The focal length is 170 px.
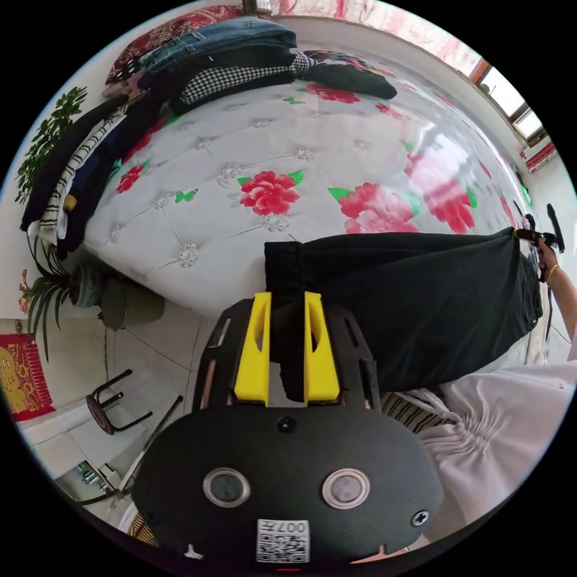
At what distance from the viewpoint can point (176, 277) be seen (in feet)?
0.67

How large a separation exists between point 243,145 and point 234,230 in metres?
0.18

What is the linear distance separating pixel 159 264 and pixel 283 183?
0.719 ft

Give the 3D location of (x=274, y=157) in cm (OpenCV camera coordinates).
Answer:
(-2.7, -22.0, 22.2)

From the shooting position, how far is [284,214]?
0.21 meters

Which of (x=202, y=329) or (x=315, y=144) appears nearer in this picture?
(x=315, y=144)

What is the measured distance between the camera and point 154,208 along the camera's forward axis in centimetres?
20.8

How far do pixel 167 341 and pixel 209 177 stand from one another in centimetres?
125.7

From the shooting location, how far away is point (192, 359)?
102.7 centimetres

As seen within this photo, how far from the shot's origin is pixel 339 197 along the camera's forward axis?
0.713ft

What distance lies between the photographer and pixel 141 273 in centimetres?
21.1

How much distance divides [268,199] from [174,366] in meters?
1.35

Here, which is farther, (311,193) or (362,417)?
(311,193)

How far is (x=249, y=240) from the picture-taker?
0.21 metres

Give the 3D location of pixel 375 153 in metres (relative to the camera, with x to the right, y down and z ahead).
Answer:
(0.158, -0.259, 0.227)

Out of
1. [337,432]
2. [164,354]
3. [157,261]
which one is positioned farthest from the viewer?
[164,354]

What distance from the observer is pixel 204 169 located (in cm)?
21.9

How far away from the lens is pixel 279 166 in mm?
221

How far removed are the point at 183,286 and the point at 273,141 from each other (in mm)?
284

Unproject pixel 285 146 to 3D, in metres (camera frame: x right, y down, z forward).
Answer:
(-0.010, -0.250, 0.225)

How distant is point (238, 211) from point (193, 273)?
103 mm

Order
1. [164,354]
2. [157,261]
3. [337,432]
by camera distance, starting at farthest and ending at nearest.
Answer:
1. [164,354]
2. [157,261]
3. [337,432]

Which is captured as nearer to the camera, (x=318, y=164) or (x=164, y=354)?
(x=318, y=164)
